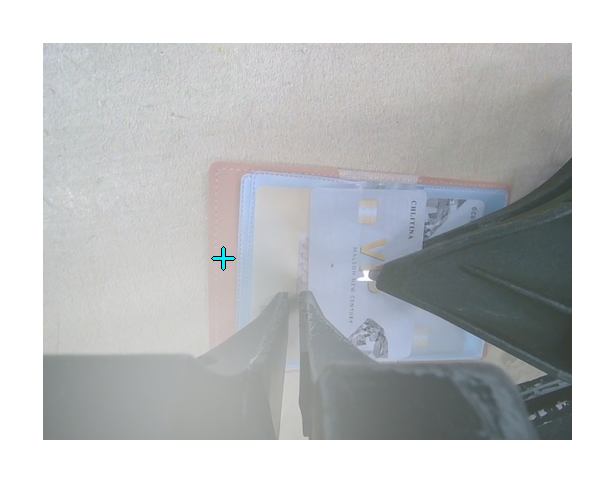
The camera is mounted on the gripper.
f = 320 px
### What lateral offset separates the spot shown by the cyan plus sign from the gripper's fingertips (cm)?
3.3 left

